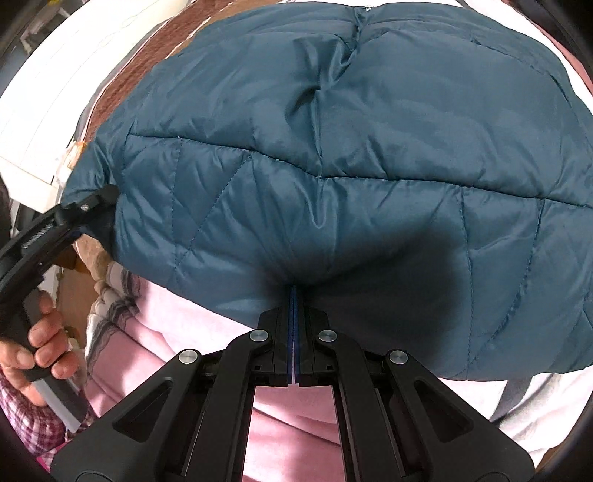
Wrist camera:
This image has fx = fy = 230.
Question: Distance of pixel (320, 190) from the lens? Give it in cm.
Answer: Approximately 10.3 centimetres.

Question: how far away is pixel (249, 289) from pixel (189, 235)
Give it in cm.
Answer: Approximately 4.8 centimetres.

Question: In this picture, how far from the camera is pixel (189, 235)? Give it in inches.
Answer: Approximately 4.9 inches.

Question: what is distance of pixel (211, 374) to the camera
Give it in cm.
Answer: Approximately 6.3 centimetres.

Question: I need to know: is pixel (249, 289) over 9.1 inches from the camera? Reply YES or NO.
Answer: NO.

